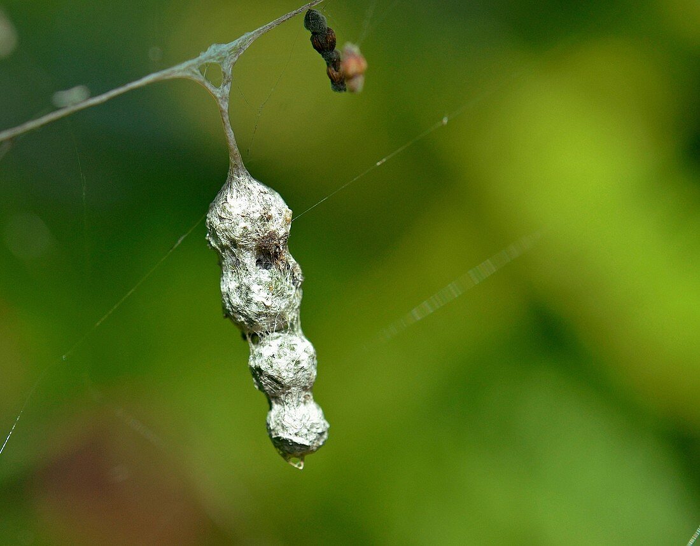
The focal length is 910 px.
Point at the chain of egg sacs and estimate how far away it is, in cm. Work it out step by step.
Position in the image: (267, 307)
Edges: (233, 169), (301, 467)
Size in pixels = sqrt((301 - 233)**2 + (467 - 169)**2) = 306 px
Real size ~ 3.1 cm
Depth = focal length * real size / size in pixels = 910 * 3.1 / 306 = 9.2 cm
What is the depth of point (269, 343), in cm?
9.3
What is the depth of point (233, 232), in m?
0.09
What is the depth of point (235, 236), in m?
0.09
